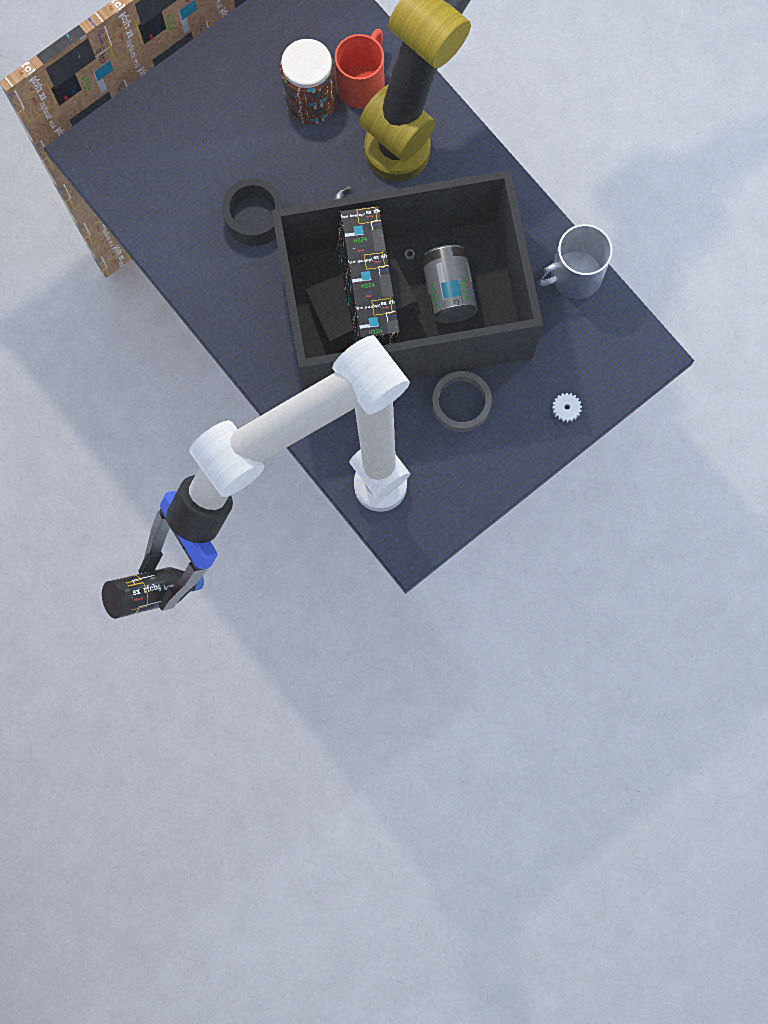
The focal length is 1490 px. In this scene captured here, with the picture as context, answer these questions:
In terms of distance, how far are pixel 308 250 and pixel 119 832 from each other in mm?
1201

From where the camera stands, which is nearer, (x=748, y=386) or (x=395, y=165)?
(x=395, y=165)

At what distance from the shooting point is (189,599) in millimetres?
2985

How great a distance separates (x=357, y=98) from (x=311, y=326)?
40.0cm

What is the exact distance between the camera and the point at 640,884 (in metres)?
2.866

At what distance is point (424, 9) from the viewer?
2.185m

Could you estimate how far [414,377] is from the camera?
243.4cm

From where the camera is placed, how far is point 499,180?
92.12 inches

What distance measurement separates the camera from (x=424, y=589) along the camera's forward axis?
2985 mm

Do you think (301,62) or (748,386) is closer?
(301,62)

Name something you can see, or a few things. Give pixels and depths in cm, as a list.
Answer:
- mug (360, 68): 255.4 cm
- bottle (141, 591): 198.0 cm

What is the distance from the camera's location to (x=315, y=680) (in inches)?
116.15

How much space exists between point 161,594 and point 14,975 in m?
1.212

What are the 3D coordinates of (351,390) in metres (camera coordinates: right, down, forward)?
(-0.039, -0.145, 1.778)

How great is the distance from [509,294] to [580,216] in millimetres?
752

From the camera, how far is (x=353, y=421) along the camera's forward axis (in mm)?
2432

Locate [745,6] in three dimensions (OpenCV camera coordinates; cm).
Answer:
(78.6, -110.0, 324.0)

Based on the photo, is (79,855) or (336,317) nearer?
(336,317)
